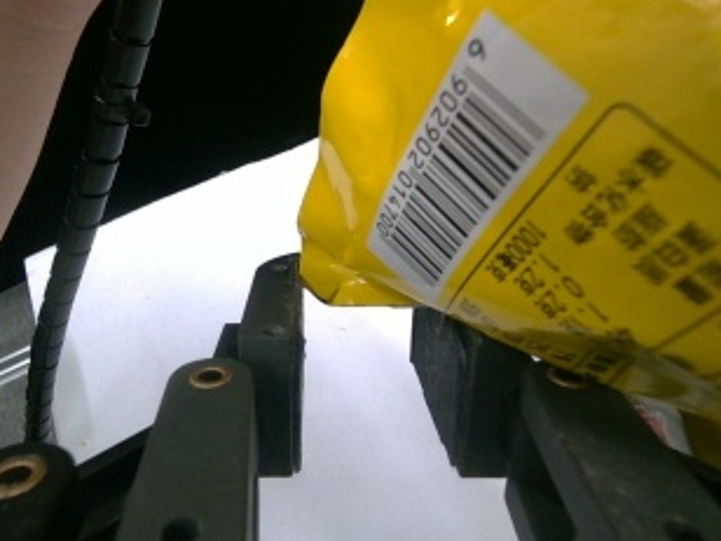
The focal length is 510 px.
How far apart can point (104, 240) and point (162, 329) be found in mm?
103

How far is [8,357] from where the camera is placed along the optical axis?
3.608ft

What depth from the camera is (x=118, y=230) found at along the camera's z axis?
1.159ft

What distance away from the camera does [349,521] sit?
0.708 feet

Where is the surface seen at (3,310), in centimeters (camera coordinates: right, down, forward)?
(-85.7, 9.6, 115.0)

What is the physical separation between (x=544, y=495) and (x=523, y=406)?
0.53 inches

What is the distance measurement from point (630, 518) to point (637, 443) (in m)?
0.013

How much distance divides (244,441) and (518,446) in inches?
1.68

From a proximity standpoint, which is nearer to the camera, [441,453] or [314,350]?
[441,453]

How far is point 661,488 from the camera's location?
58 millimetres

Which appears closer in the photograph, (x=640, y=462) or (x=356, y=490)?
(x=640, y=462)

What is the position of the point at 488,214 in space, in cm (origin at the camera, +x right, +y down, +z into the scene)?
(1.6, -0.7, 6.4)

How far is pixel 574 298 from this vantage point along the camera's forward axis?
6.3 centimetres

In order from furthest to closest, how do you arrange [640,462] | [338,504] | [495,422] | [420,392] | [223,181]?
[223,181], [420,392], [338,504], [495,422], [640,462]

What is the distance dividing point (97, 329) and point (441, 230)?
0.285 meters

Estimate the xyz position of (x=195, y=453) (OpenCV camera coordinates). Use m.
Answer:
(-0.019, 0.021, 0.058)

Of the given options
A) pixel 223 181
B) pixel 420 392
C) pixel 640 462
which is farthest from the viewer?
pixel 223 181

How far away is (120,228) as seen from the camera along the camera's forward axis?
0.355m

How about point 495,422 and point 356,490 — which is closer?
point 495,422

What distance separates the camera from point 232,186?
0.378m

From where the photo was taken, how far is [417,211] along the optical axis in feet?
0.235

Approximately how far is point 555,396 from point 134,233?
33.9cm

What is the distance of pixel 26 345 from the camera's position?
1.120 meters
